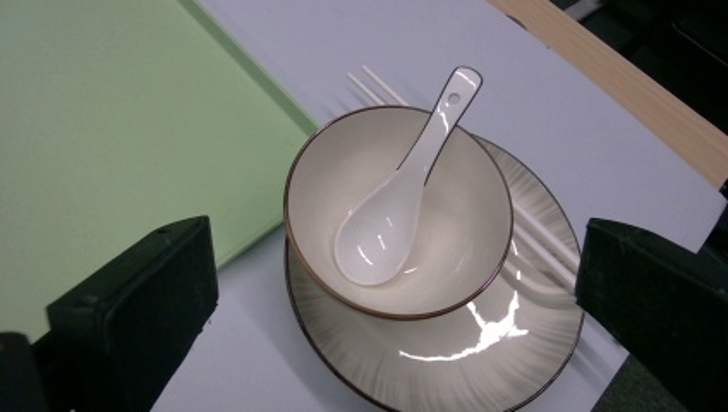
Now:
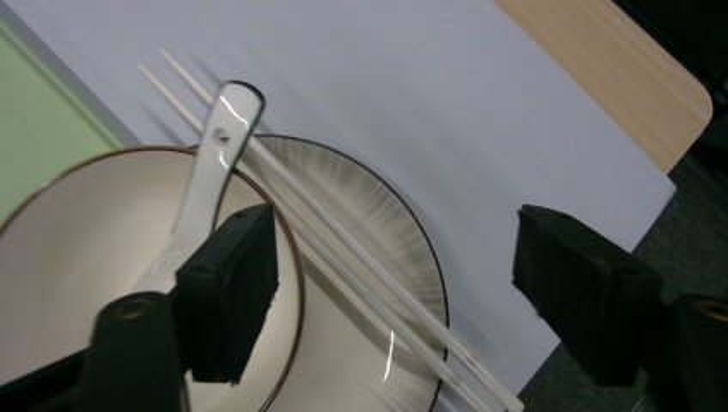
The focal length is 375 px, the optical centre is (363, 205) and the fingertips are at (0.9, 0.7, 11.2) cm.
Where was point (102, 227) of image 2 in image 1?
[338, 167]
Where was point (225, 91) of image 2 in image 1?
[460, 70]
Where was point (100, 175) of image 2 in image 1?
[354, 125]
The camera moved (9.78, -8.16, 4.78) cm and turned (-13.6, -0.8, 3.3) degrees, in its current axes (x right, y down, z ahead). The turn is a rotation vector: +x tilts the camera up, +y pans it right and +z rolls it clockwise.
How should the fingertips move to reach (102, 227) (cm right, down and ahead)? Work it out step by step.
In image 1: (338, 167)
Lens distortion: small
Without the rotation = (338, 167) rotated by (13.6, 0.8, -3.3) degrees = (337, 75)
Parallax in x = 337 - 102 = 235 px
Pixels from centre = 337 - 363 = -26 px
Depth = (focal length * move right - pixels from centre * move ahead) / parallax = (375 * 9.78 - (-26) * 4.78) / 235 = (3667.5 - (-124.28)) / 235 = 3791.78 / 235 = 16.1 cm
Right of the camera = (x - centre x) * depth / focal length = (102 - 363) * 16.1 / 375 = -11.2 cm
Down from the camera = (y - centre y) * depth / focal length = (227 - 205) * 16.1 / 375 = 0.9 cm
Offset = (right, down, depth) - fingertips = (-11.2, 0.9, 16.1) - (0.9, 0.7, 11.2) = (-12.1, 0.2, 4.9) cm
Between the fingers? no
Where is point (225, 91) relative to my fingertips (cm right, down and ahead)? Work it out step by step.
In image 1: (460, 70)
Lens distortion: small
Without the rotation = (460, 70) rotated by (13.6, 0.8, -3.3) degrees = (467, -50)
Parallax in x = 467 - 225 = 242 px
Pixels from centre = 467 - 363 = 104 px
Depth = (focal length * move right - pixels from centre * move ahead) / parallax = (375 * 9.78 - 104 * 4.78) / 242 = (3667.5 - 497.12) / 242 = 3170.38 / 242 = 13.1 cm
Right of the camera = (x - centre x) * depth / focal length = (225 - 363) * 13.1 / 375 = -4.8 cm
Down from the camera = (y - centre y) * depth / focal length = (91 - 205) * 13.1 / 375 = -4.0 cm
Offset = (right, down, depth) - fingertips = (-4.8, -4.0, 13.1) - (0.9, 0.7, 11.2) = (-5.7, -4.7, 1.9) cm
Between the fingers? no
